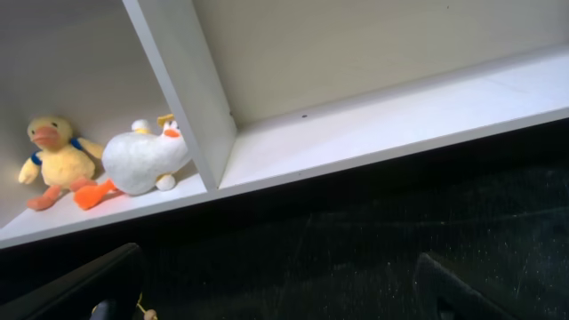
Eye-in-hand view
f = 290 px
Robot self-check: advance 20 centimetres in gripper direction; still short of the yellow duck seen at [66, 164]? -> Yes
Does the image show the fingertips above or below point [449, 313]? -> Above
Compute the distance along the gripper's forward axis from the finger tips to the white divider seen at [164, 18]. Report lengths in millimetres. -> 250 millimetres
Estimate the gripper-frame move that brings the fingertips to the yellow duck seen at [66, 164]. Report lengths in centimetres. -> Left: 31.5 centimetres, then down: 12.4 centimetres, then forward: 28.2 centimetres
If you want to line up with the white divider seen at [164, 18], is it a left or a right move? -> Left
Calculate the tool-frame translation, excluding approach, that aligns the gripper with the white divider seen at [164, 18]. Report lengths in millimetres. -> Left: 124 millimetres, then up: 64 millimetres
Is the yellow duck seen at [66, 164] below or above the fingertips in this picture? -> Above
